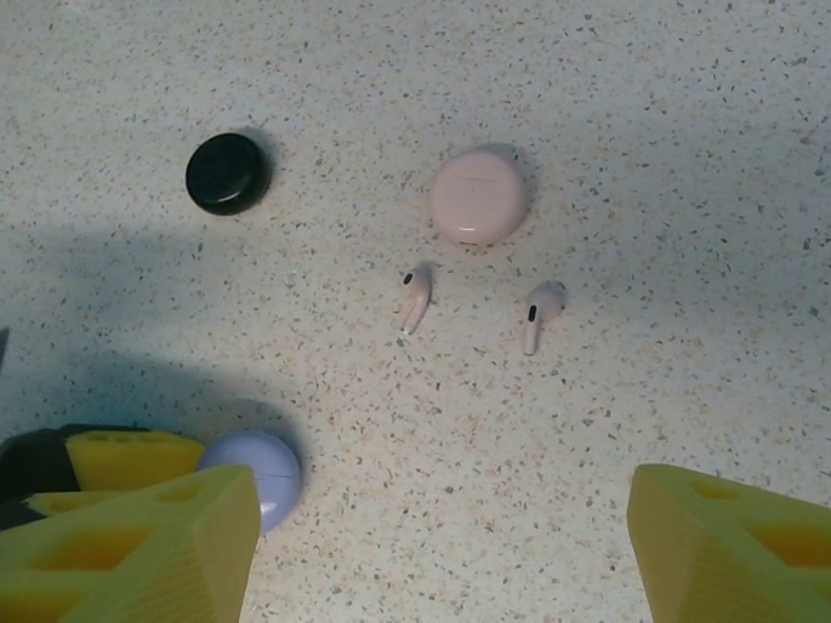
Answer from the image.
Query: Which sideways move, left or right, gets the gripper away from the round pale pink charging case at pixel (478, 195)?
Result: left
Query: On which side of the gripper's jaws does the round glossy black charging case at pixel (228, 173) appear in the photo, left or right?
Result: left
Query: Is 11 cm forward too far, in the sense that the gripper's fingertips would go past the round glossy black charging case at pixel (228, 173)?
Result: no
